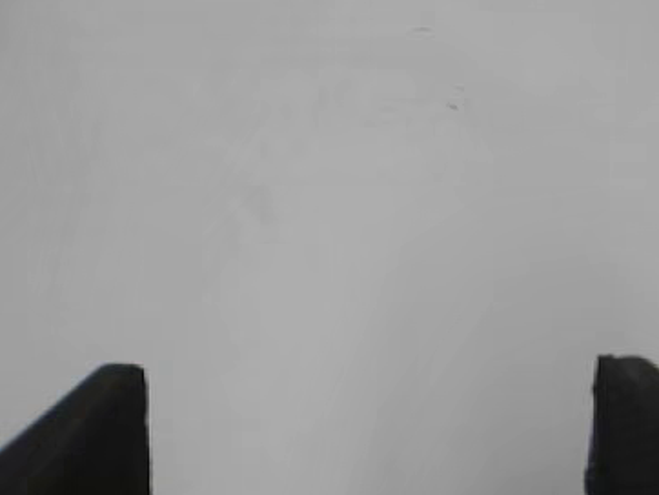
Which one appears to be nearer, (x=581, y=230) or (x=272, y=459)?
(x=272, y=459)

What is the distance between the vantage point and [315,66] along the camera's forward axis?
483 mm

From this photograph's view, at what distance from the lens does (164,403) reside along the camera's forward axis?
37.2 cm

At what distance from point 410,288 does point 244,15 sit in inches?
8.15

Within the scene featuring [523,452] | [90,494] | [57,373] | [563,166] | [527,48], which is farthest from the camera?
[527,48]

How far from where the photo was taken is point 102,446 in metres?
0.103

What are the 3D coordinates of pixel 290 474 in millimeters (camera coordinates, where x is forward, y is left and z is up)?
(349, 15, -88)

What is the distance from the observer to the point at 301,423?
1.187 ft

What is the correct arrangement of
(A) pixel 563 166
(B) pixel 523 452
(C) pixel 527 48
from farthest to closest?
(C) pixel 527 48 → (A) pixel 563 166 → (B) pixel 523 452

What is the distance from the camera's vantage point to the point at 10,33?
515 millimetres

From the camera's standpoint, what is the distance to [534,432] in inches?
13.85

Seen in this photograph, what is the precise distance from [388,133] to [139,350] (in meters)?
0.163

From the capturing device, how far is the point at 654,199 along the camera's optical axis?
0.414m

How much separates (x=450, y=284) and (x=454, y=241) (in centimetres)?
2.4

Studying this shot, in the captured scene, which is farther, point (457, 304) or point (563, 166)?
point (563, 166)

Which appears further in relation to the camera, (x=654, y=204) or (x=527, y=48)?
(x=527, y=48)

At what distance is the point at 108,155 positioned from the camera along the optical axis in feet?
1.496

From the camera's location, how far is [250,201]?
0.432 meters

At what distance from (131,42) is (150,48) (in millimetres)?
12

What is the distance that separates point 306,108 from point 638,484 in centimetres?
38.0

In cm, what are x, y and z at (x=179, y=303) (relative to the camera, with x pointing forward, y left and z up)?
(40.0, 6.6, -2.5)

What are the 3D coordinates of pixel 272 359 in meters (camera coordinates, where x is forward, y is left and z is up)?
(0.380, 0.024, -0.047)

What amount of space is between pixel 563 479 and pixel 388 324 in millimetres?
96
